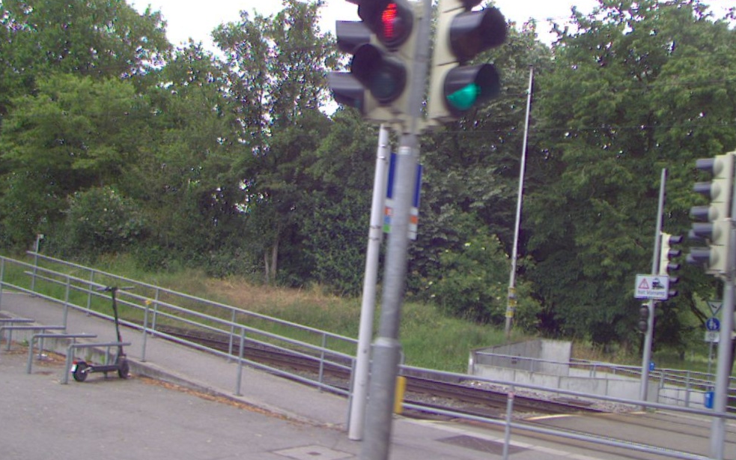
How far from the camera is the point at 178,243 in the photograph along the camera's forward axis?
30507 millimetres

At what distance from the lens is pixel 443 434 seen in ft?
31.3

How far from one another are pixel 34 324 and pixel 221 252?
17.2 meters

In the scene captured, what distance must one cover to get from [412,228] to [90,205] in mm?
29582

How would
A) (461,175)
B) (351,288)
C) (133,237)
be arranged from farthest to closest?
(133,237), (461,175), (351,288)

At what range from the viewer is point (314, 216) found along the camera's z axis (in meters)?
25.3

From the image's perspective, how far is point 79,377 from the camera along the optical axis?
374 inches

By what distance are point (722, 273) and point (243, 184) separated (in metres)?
21.1

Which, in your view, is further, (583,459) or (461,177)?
(461,177)

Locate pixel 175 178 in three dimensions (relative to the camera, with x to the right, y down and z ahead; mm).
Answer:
(-7556, -1884, 29500)

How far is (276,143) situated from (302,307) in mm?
5616

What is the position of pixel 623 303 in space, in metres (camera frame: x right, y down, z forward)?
(7.55, 2.11, 21.69)

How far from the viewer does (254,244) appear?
1101 inches

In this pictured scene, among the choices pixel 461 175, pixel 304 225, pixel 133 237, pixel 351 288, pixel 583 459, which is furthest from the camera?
pixel 133 237

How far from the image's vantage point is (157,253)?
3082 cm

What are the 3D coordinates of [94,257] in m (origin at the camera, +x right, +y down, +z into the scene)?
(-11.64, 1.17, 31.70)

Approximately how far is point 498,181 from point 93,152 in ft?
59.6

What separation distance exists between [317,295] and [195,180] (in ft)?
26.0

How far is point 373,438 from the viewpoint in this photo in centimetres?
858

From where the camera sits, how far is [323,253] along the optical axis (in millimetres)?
25067

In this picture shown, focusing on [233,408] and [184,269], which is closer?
[233,408]

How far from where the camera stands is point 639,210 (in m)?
22.2

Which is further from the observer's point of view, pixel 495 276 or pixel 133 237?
pixel 133 237
